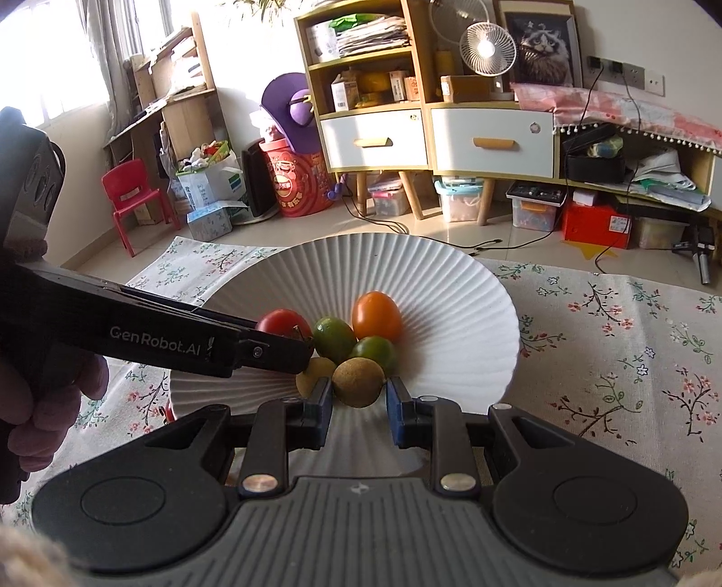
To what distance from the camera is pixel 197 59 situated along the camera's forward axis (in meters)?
1.270

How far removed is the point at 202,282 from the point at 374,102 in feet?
3.030

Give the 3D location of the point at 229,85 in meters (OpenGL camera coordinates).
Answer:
(-0.642, 1.110, -1.325)

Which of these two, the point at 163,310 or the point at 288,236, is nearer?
the point at 163,310

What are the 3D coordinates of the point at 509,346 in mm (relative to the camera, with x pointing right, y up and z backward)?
(74, -19, -153)

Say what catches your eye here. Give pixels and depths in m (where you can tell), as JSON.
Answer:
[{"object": "brown round fruit", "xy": [359, 382], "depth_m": 0.135}, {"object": "red tomato", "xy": [282, 322], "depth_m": 0.187}, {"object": "orange tomato", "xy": [376, 316], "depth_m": 0.201}, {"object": "floral tablecloth", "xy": [609, 343], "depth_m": 0.174}, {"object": "white ribbed plate", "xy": [451, 294], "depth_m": 0.211}, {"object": "small yellow-brown fruit", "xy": [312, 377]}]

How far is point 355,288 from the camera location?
24.7cm

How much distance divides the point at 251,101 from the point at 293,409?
1695 mm

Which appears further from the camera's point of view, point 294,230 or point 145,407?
point 294,230

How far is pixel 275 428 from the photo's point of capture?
0.077 metres

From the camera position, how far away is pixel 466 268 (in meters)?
0.214

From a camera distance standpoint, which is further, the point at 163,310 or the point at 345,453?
the point at 345,453

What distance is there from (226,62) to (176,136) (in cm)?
45.3

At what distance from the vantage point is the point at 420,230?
105.6cm

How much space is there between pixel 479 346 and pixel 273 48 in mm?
1561

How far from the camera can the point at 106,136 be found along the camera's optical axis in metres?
1.625

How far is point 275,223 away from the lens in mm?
1319

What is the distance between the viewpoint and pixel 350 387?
0.135 metres
